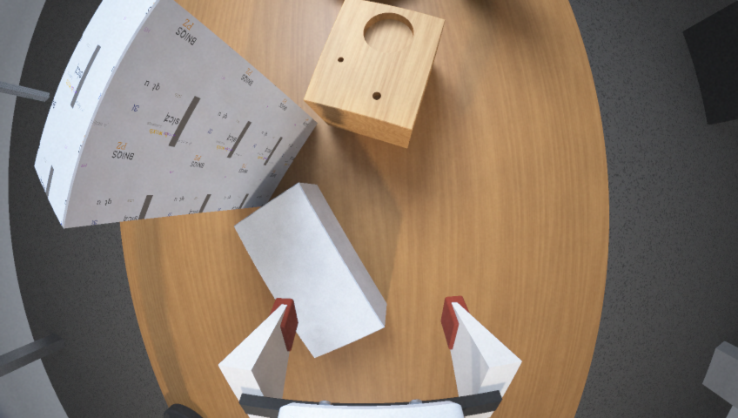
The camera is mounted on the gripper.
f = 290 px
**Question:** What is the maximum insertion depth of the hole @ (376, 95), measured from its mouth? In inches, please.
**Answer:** approximately 0.3 in

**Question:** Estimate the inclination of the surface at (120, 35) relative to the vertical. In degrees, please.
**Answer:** approximately 90°

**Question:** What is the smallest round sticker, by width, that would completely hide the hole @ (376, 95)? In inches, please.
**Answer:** approximately 0.2 in

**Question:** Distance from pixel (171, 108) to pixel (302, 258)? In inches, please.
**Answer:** approximately 5.4 in

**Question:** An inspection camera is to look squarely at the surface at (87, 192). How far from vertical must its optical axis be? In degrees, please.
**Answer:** approximately 90°

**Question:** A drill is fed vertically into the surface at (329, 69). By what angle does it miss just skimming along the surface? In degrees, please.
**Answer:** approximately 90°

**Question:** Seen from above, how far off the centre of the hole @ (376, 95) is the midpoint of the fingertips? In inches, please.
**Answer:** approximately 5.1 in

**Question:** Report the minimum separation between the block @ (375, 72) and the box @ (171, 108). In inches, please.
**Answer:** approximately 0.4 in

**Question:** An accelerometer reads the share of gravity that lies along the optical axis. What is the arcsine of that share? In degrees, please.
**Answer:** approximately 84°

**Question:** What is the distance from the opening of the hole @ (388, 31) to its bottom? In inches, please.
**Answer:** approximately 0.3 in

